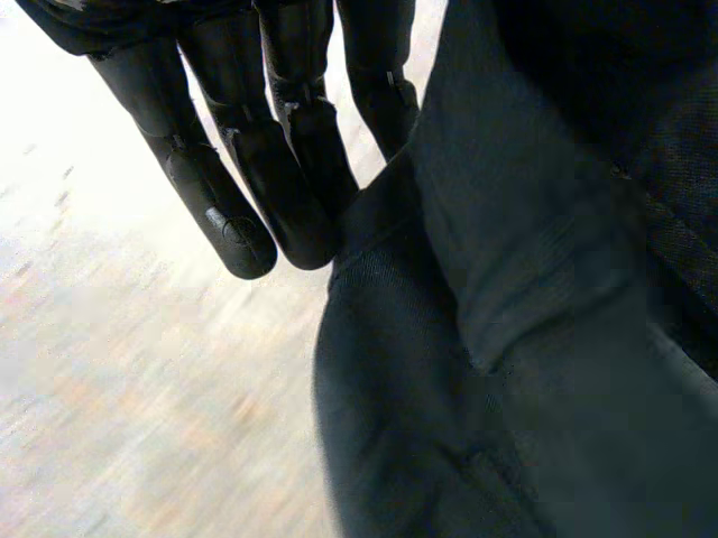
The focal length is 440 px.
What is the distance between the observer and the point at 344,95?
0.67 meters

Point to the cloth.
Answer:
(526, 337)
